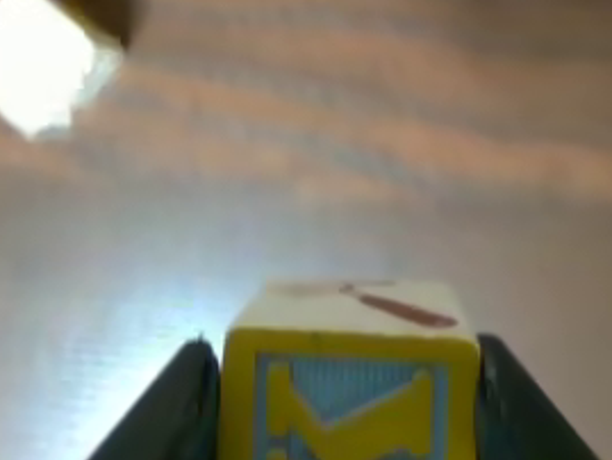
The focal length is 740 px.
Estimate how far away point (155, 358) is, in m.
0.237
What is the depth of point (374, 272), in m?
0.231
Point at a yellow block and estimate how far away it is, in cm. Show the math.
Location: (351, 358)
Opposite edges: (221, 413), (472, 413)
Size in the image = 472 − 221 = 251 px
Real size ≈ 2.7 cm
Distance from the camera = focal length × real size ÷ size in the image = 740 × 2.7 ÷ 251 = 8.0 cm
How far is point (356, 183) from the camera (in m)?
0.231
